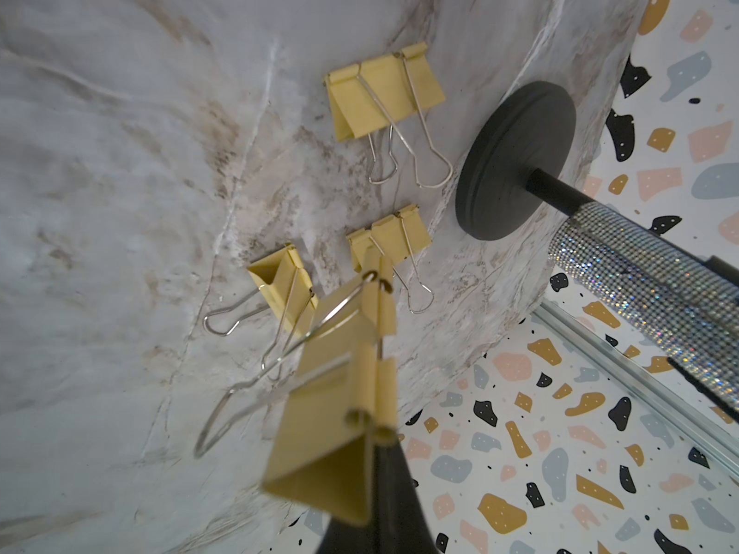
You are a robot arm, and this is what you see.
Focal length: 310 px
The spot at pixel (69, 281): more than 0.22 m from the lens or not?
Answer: No.
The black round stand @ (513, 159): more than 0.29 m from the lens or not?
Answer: No.
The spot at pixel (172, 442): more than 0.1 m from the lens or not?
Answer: Yes.
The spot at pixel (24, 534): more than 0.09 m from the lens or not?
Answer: Yes.
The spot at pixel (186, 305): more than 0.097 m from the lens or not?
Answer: Yes.
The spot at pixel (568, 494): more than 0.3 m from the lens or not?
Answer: Yes.
